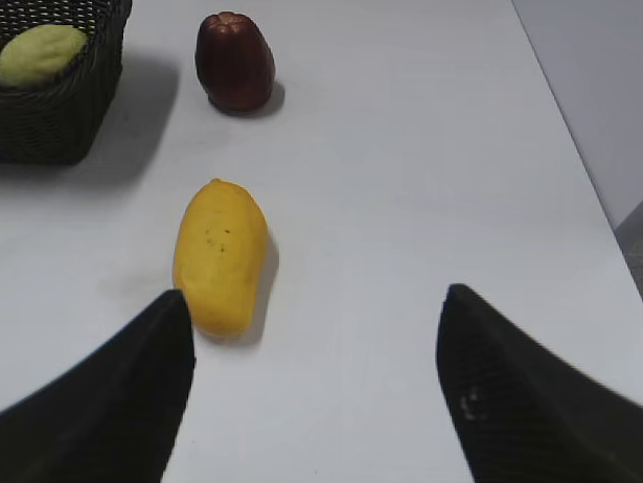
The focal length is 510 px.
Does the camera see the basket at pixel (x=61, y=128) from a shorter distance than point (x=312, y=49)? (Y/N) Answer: Y
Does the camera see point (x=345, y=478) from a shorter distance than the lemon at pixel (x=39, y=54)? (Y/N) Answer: Y
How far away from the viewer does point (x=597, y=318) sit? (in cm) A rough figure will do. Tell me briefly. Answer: The distance between the lens and point (x=597, y=318) is 36 centimeters.
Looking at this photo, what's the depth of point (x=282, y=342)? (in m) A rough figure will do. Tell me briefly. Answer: Seen from the camera, point (x=282, y=342) lies at a depth of 0.36 meters.
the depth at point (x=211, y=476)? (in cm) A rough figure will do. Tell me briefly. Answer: The estimated depth of point (x=211, y=476) from the camera is 31 centimeters.
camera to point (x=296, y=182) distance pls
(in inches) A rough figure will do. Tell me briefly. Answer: Point (x=296, y=182) appears at a camera distance of 18 inches.
